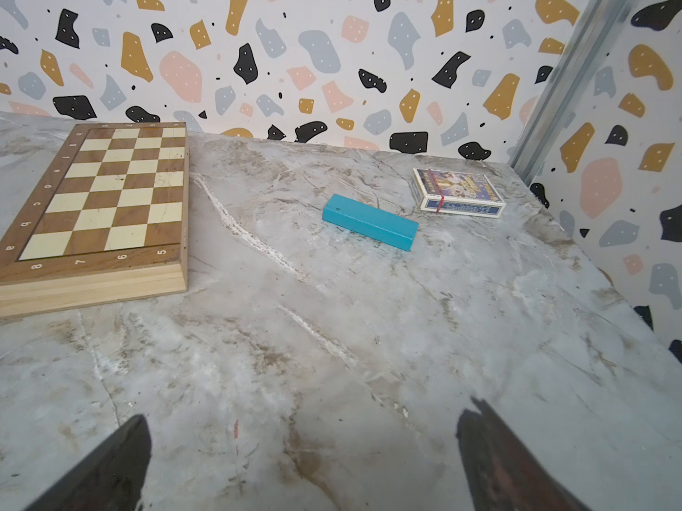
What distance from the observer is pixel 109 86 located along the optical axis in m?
0.405

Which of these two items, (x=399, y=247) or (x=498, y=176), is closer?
(x=399, y=247)

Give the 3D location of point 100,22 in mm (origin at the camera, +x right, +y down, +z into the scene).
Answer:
(-308, -278, 363)

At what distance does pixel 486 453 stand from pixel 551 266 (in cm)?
28.2

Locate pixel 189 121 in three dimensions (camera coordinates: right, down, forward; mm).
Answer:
(-228, -187, 443)

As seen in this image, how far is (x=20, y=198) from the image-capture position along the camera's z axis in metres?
0.267

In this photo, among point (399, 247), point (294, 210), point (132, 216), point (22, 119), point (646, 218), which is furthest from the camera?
point (22, 119)

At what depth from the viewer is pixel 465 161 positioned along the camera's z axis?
466 mm

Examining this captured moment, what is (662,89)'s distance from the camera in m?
0.341

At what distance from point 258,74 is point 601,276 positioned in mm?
441

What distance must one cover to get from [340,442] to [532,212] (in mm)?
338

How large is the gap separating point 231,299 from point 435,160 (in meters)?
0.349

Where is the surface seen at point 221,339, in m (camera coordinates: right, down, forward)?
(-0.082, 0.053, 0.203)

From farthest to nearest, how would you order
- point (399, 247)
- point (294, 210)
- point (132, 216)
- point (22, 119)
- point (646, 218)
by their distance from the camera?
point (22, 119)
point (646, 218)
point (294, 210)
point (399, 247)
point (132, 216)

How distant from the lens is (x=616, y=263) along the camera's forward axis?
369 millimetres

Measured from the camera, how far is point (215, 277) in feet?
0.787

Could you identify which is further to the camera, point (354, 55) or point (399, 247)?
point (354, 55)

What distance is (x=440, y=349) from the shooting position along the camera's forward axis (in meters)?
0.230

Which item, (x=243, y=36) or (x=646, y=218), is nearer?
(x=646, y=218)

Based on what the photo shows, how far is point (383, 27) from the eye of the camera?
1.289 feet

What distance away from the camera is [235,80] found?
16.35 inches

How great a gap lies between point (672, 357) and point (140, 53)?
61.6 cm

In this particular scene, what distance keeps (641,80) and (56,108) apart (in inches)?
28.87
